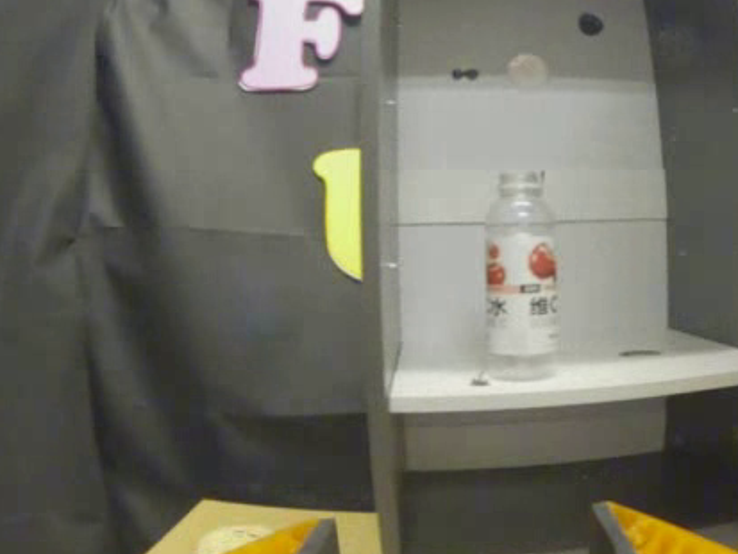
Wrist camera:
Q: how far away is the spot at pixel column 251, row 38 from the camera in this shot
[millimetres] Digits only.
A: 1241
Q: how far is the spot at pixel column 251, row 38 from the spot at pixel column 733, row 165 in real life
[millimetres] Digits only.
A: 1116
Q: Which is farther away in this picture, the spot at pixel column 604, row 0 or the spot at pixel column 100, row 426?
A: spot at pixel column 100, row 426
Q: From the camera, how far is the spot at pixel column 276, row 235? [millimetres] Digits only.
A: 1177
